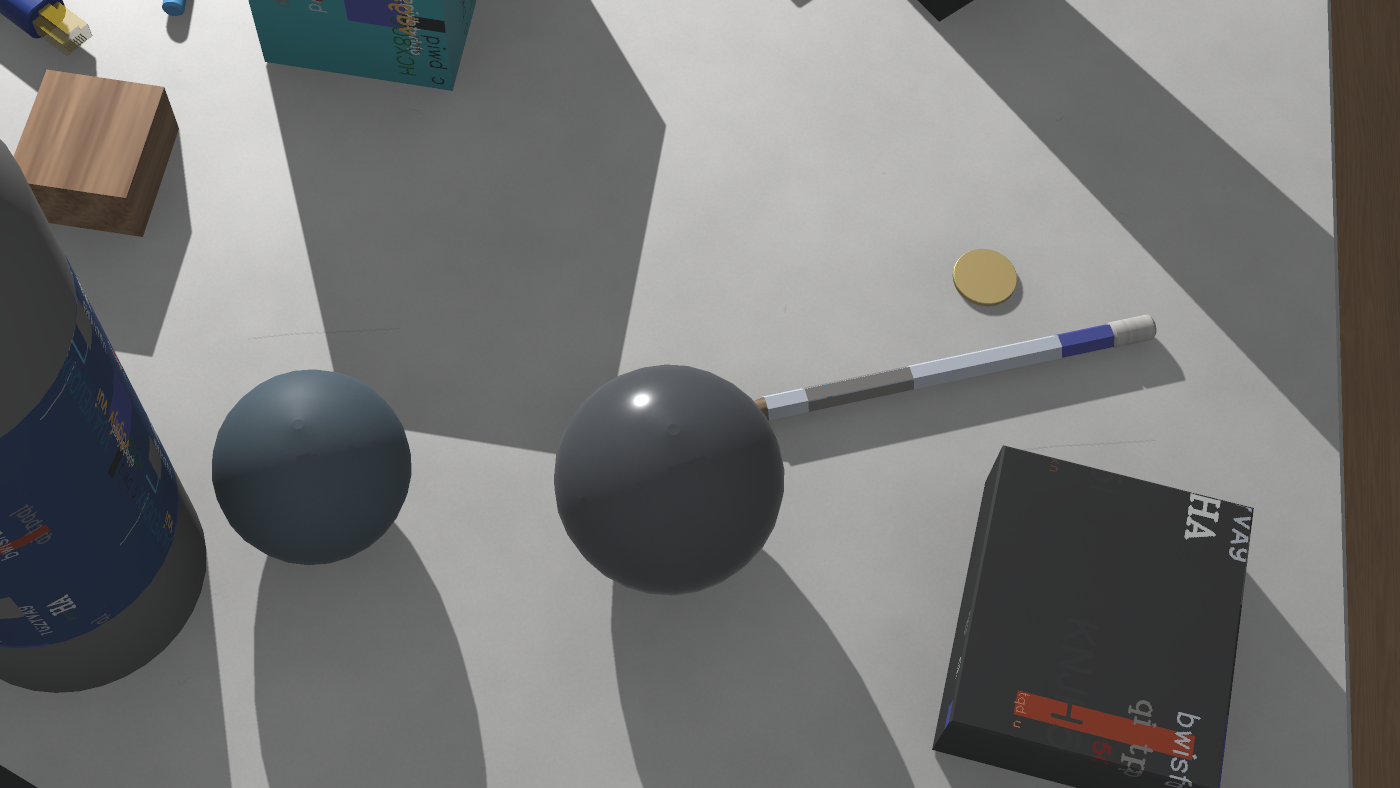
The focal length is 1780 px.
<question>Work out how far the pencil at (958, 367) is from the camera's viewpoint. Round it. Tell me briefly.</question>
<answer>About 57 centimeters from the camera.</answer>
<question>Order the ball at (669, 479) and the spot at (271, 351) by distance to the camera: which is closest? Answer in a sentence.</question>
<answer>That's the ball at (669, 479).</answer>
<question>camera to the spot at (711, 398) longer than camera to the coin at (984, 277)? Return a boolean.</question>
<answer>false</answer>
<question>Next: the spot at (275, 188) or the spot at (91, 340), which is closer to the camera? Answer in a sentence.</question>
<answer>The spot at (91, 340) is closer.</answer>
